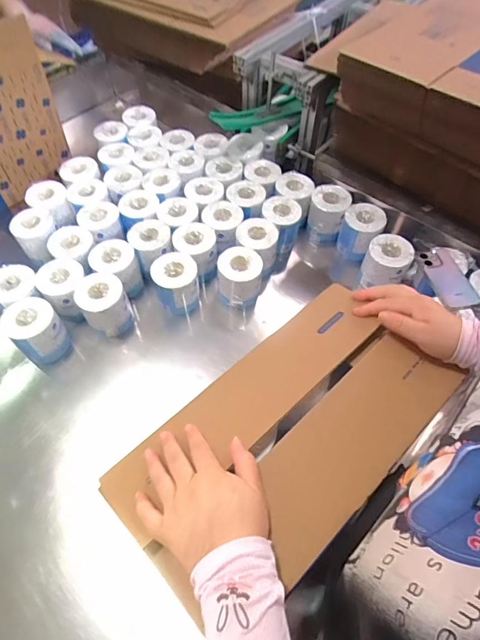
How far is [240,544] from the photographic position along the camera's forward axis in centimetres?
33.1

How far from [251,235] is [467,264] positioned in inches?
20.61

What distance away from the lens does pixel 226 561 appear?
32.2 centimetres

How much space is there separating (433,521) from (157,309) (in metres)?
0.84

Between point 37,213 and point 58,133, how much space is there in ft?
0.95

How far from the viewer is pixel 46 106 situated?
1005 mm

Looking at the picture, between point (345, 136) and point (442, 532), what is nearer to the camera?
point (442, 532)

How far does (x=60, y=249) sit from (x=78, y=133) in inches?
33.49

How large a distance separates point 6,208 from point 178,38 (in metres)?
0.72

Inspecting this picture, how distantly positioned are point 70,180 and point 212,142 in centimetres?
40.9

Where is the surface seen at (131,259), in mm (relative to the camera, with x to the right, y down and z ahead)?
(-245, -137, 885)

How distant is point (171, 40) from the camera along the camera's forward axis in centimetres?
121.9

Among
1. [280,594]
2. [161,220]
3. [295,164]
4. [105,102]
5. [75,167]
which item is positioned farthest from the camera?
[105,102]

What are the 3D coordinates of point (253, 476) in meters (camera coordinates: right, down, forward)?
(0.013, 0.149, 0.373)

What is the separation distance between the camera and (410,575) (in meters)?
0.22

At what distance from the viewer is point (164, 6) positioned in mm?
1156

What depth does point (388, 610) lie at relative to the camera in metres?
0.21

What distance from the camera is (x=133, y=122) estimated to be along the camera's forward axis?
119.5 cm

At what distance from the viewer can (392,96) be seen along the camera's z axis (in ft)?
2.74

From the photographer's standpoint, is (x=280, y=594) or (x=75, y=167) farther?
(x=75, y=167)

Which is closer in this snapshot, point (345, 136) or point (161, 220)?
point (161, 220)

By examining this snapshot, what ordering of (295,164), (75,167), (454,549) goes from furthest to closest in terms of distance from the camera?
(295,164)
(75,167)
(454,549)

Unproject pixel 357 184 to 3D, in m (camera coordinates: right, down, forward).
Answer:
(0.317, -0.367, 1.063)
